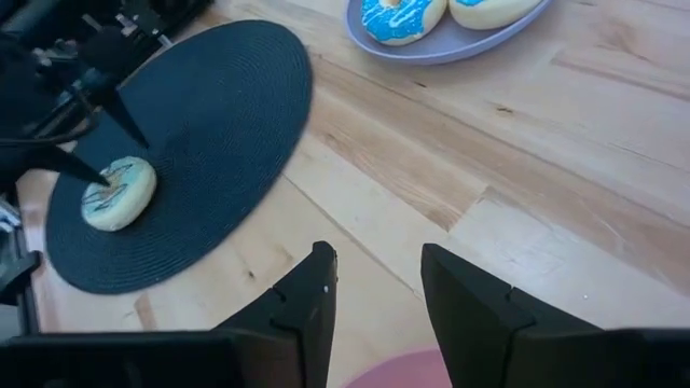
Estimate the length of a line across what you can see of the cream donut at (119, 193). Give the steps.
Physical size ≈ 8.2 cm
Edges: (90, 225), (148, 162)
Apparent size = √((148 - 90)² + (225 - 162)²) = 86 px
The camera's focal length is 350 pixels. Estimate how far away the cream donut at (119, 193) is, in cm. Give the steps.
Depth = focal length · physical size / apparent size = 350 · 8.2 / 86 = 33.4 cm
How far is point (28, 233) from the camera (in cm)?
43.2
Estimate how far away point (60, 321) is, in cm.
33.3
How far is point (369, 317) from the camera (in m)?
0.22
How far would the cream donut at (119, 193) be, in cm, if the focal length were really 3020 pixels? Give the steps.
Depth = focal length · physical size / apparent size = 3020 · 8.2 / 86 = 288.0 cm
